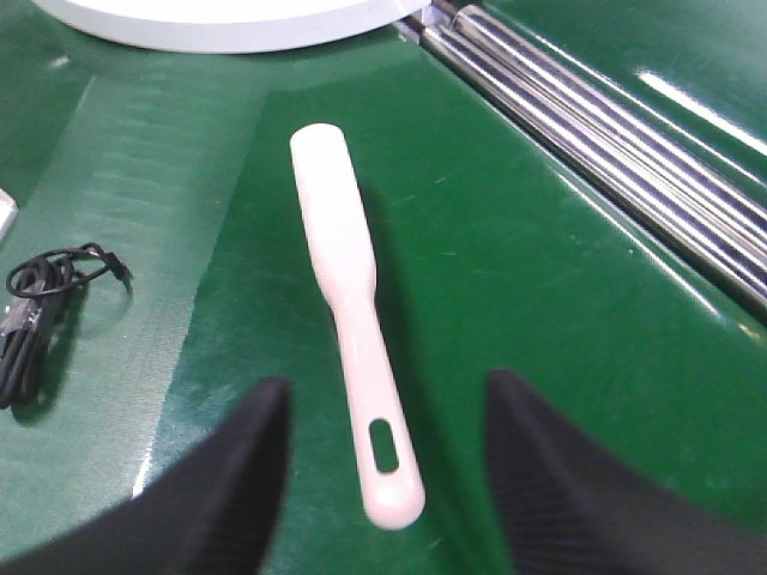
The range from the camera to the green conveyor is 377 millimeters.
The axial distance from the jaws to the broom is 230 millimeters.
Measured at the fingertips, my distance to the metal rails is 423 millimeters.
Relative to the end effector, the green conveyor falls on the right.
The off-center distance of the broom from the gripper centerline is 24 millimeters to the left.
